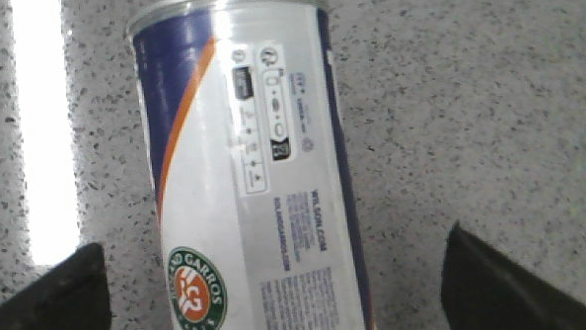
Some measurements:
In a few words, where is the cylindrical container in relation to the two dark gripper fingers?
Between the two fingers
I want to know the distance between the gripper fingertips and the can @ 261,209.
35 millimeters.
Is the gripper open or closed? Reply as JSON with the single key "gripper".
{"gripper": "open"}
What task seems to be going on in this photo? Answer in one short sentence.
The gripper seems to be lining up to pick up a tennis ball can.
